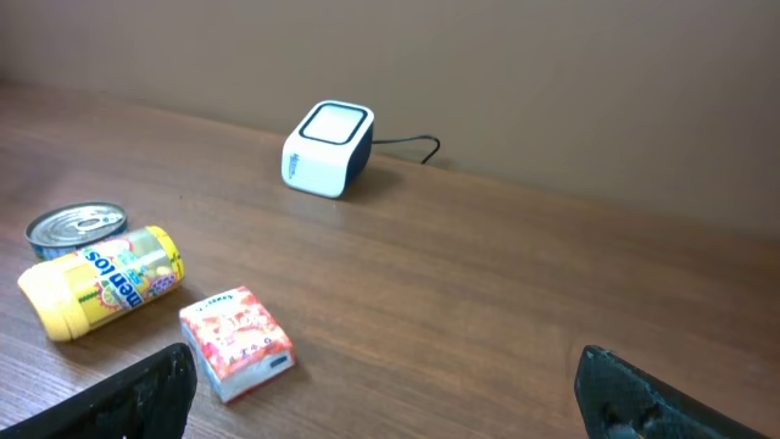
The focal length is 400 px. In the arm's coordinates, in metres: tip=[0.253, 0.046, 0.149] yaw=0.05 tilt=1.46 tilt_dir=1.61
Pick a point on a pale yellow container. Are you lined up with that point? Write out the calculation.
Pale yellow container: at (85, 287)
Where the gripper would land if lowered vertically: below the picture
Gap right in the picture ≈ -0.196 m
Gap up in the picture ≈ 0.141 m
Picture right, in the arm's axes = (cos(yaw), sin(yaw)) = (cos(0.05), sin(0.05)) = (0.999, 0.050)
Picture up, in the arm's axes = (-sin(yaw), cos(yaw)) = (-0.050, 0.999)
Move = gap right × picture right + gap up × picture up = -0.196 × (0.999, 0.050) + 0.141 × (-0.050, 0.999) = (-0.203, 0.131) m
New position = tip + move = (0.253, 0.046) + (-0.203, 0.131) = (0.050, 0.177) m
Length of the move = √((-0.203)² + 0.131²) = 0.242 m
Lined up (within 0.02 m)? 0.242 ≥ 0.02, so no
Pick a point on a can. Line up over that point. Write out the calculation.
Can: at (77, 224)
Where the gripper would land if lowered vertically: below the picture
Gap right in the picture ≈ -0.267 m
Gap up in the picture ≈ 0.232 m
Picture right, in the arm's axes = (cos(yaw), sin(yaw)) = (cos(0.05), sin(0.05)) = (0.999, 0.050)
Picture up, in the arm's axes = (-sin(yaw), cos(yaw)) = (-0.050, 0.999)
Move = gap right × picture right + gap up × picture up = -0.267 × (0.999, 0.050) + 0.232 × (-0.050, 0.999) = (-0.278, 0.218) m
New position = tip + move = (0.253, 0.046) + (-0.278, 0.218) = (-0.025, 0.264) m
Length of the move = √((-0.278)² + 0.218²) = 0.353 m
Already lined up (within 0.02 m)? 0.353 ≥ 0.02, so no
